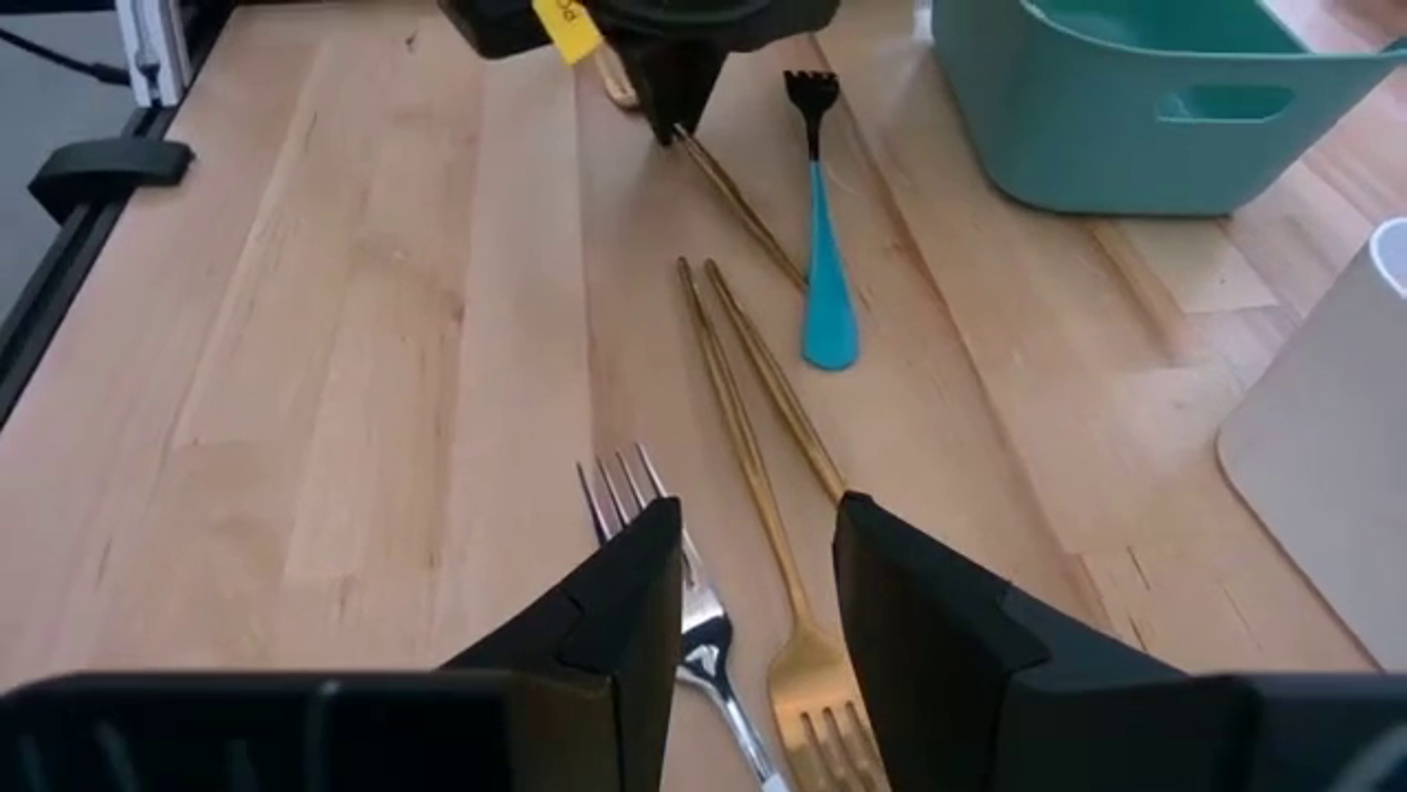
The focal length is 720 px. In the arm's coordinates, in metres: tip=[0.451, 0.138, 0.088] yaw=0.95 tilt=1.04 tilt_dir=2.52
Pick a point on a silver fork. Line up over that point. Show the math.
Silver fork: at (702, 623)
Where the gripper would land: (741, 706)
Gap right in the image ≈ -0.009 m
Gap up in the image ≈ 0.022 m
Image right, in the arm's axes = (cos(yaw), sin(yaw)) = (cos(0.95), sin(0.95)) = (0.582, 0.813)
Image up, in the arm's axes = (-sin(yaw), cos(yaw)) = (-0.813, 0.582)
Move = gap right × image right + gap up × image up = -0.009 × (0.582, 0.813) + 0.022 × (-0.813, 0.582) = (-0.023, 0.005) m
Goal = tip + move = (0.451, 0.138) + (-0.023, 0.005) = (0.428, 0.143) m
Length of the move = √((-0.023)² + 0.005²) = 0.024 m
Lined up to begin with (within 0.02 m)? 0.024 ≥ 0.02, so no
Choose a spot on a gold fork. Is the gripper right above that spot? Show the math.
Gold fork: at (796, 658)
Where the gripper would land: (741, 706)
Gap right in the image ≈ 0.016 m
Gap up in the image ≈ 0.012 m
Image right, in the arm's axes = (cos(yaw), sin(yaw)) = (cos(0.95), sin(0.95)) = (0.582, 0.813)
Image up, in the arm's axes = (-sin(yaw), cos(yaw)) = (-0.813, 0.582)
Move = gap right × image right + gap up × image up = 0.016 × (0.582, 0.813) + 0.012 × (-0.813, 0.582) = (0.000, 0.020) m
Goal = tip + move = (0.451, 0.138) + (0.000, 0.020) = (0.451, 0.158) m
Length of the move = √(0.000² + 0.020²) = 0.02000 m
Lined up (within 0.02 m)? 0.02000 ≥ 0.02, so no
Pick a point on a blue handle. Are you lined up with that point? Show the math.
Blue handle: at (821, 243)
Where the gripper would land: (741, 706)
Gap right in the image ≈ 0.040 m
Gap up in the image ≈ 0.182 m
Image right, in the arm's axes = (cos(yaw), sin(yaw)) = (cos(0.95), sin(0.95)) = (0.582, 0.813)
Image up, in the arm's axes = (-sin(yaw), cos(yaw)) = (-0.813, 0.582)
Move = gap right × image right + gap up × image up = 0.040 × (0.582, 0.813) + 0.182 × (-0.813, 0.582) = (-0.125, 0.138) m
Goal = tip + move = (0.451, 0.138) + (-0.125, 0.138) = (0.326, 0.276) m
Length of the move = √((-0.125)² + 0.138²) = 0.186 m
Lined up (within 0.02 m)? 0.186 ≥ 0.02, so no
